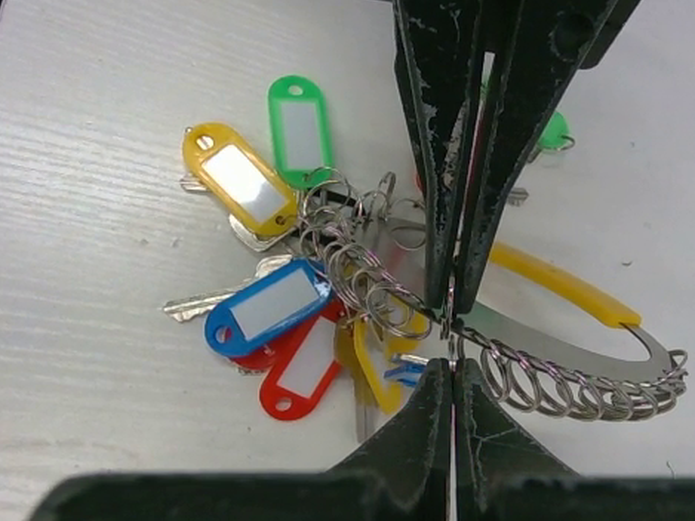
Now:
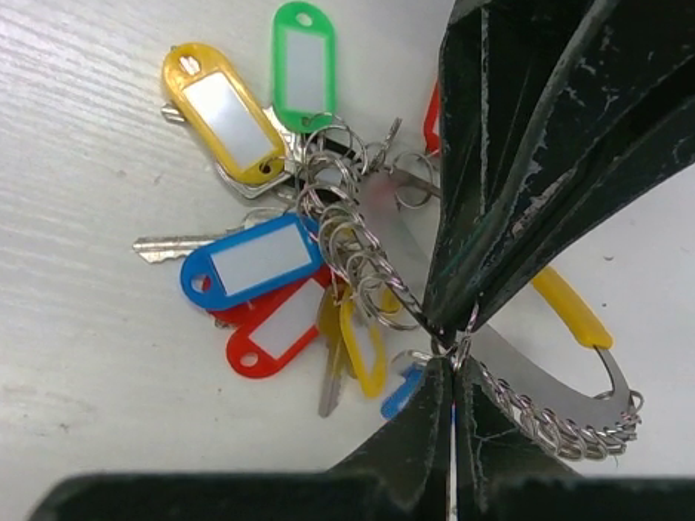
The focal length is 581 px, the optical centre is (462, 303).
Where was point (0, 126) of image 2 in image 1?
[42, 215]
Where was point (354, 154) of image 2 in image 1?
[355, 202]
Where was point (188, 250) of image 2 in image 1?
[212, 306]
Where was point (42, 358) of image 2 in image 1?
[87, 412]
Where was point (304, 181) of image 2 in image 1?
[308, 231]
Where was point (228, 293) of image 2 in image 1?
[248, 338]
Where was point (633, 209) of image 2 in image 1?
[646, 212]
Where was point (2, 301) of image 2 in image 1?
[51, 364]
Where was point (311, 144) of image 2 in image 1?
[314, 197]
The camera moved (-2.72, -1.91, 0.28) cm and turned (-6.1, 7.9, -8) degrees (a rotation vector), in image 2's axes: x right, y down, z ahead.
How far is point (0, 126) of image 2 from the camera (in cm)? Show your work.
Same point in image 1: (42, 215)
Lens distortion: small
With the camera's turn undone = (42, 215) rotated by (6.1, -7.9, 8) degrees = (-86, 62)
Shift in x = -86 - 0 = -86 px
Pixels from centre = -86 - 462 = -548 px
Depth = (focal length * move right - pixels from centre * move ahead) / shift = (581 * (-2.72) - (-548) * 0.28) / (-86) = (-1580.32 - (-153.44)) / (-86) = -1426.88 / (-86) = 16.6 cm
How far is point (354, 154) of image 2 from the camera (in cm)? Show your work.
Same point in image 1: (355, 202)
Lens distortion: small
With the camera's turn undone = (355, 202) rotated by (6.1, -7.9, 8) degrees = (286, 111)
Shift in x = 286 - 354 = -68 px
Pixels from centre = 286 - 462 = -176 px
Depth = (focal length * move right - pixels from centre * move ahead) / shift = (581 * (-2.72) - (-176) * 0.28) / (-68) = (-1580.32 - (-49.28)) / (-68) = -1531.04 / (-68) = 22.5 cm
